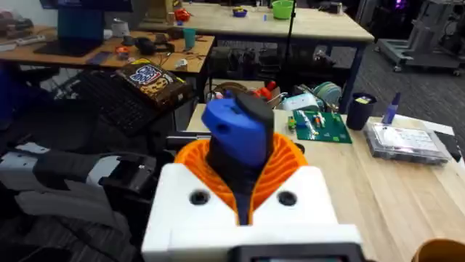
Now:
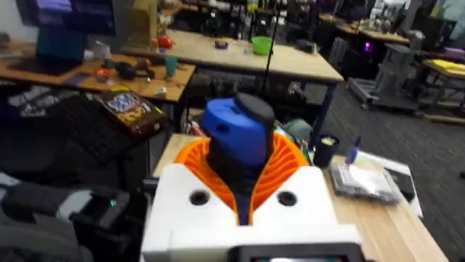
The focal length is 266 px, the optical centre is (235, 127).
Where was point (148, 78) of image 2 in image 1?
[168, 53]
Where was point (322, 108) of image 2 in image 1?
[351, 72]
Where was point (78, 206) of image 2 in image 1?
[108, 171]
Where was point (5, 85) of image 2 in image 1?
[34, 70]
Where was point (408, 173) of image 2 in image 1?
[452, 134]
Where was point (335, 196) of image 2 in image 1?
[373, 158]
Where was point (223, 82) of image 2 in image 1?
[244, 53]
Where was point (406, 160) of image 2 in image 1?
[446, 122]
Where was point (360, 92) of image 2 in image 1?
[391, 54]
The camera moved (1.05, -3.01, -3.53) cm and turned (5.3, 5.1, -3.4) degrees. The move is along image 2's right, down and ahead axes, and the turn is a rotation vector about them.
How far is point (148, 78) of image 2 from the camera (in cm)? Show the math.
In image 1: (168, 53)
Lens distortion: small
Without the rotation = (168, 53) rotated by (-5.3, -5.1, 3.4) degrees = (148, 73)
Shift in y = 73 − 78 = -5 px, too small to triangulate
Estimated depth ≈ 161.8 cm
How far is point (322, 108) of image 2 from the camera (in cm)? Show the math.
In image 1: (351, 72)
Lens distortion: small
Without the rotation = (351, 72) rotated by (-5.3, -5.1, 3.4) degrees = (325, 105)
Shift in x = 325 − 322 = 3 px, too small to triangulate
Estimated depth ≈ 225.8 cm
